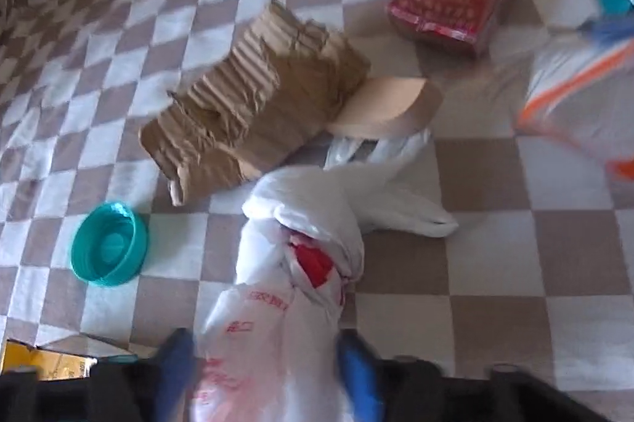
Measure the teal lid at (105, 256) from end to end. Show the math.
Physical size ≈ 5.0 cm
Edges: (94, 285), (126, 205)
Size in the image = sqrt((126 - 94)^2 + (285 - 205)^2) = 86 px
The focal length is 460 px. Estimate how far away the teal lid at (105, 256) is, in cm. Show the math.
Depth = focal length * physical size / size in the image = 460 * 5.0 / 86 = 26.7 cm
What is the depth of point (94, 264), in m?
0.258
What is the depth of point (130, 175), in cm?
28.8
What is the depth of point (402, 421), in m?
0.076
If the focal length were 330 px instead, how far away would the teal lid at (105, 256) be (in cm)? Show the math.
Depth = focal length * physical size / size in the image = 330 * 5.0 / 86 = 19.2 cm
